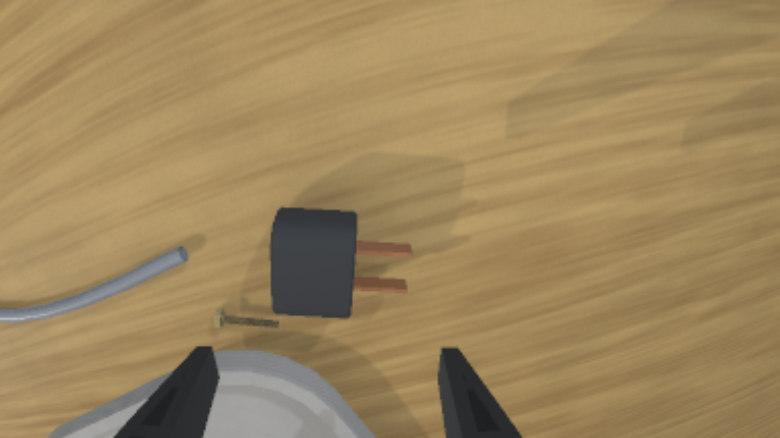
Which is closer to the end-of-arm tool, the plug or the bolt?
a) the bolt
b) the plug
b
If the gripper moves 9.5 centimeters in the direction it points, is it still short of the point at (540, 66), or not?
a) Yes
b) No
b
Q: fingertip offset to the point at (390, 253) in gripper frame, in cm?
Right 1.7 centimeters, up 0.9 centimeters, forward 4.0 centimeters
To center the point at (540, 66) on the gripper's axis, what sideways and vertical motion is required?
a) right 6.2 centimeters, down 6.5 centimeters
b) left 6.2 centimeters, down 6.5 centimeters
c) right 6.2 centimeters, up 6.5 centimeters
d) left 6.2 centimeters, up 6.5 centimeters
c
